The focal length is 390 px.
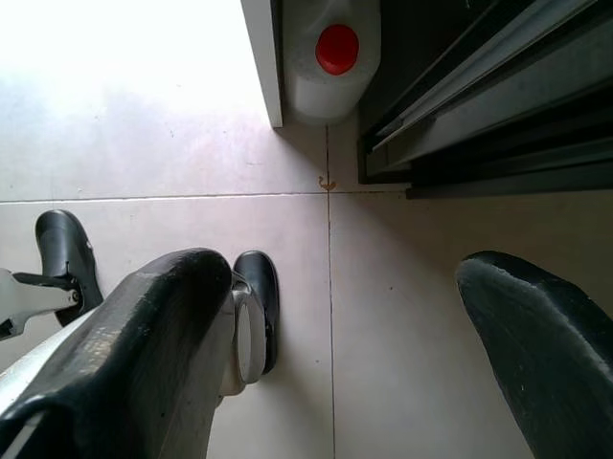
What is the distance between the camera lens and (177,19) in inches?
22.81

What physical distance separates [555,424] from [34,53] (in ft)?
2.45

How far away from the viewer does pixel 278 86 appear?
402 millimetres

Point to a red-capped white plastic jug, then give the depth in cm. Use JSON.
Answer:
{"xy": [330, 53], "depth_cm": 36.2}

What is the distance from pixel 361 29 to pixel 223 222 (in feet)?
1.16

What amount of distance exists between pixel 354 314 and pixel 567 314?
0.58 meters

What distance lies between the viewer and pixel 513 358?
80mm

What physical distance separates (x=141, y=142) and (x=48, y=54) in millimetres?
188

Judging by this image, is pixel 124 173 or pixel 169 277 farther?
pixel 124 173

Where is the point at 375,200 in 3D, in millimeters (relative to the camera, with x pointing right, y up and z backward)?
(111, 41, -613)

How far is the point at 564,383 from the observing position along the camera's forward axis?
6.6 centimetres

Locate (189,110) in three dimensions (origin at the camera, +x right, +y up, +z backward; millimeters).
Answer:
(-181, 179, -594)

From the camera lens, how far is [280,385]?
24.95 inches

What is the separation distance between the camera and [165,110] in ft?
1.95

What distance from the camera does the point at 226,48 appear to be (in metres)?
0.58

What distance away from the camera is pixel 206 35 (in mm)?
582

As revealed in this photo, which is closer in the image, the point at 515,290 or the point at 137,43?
the point at 515,290
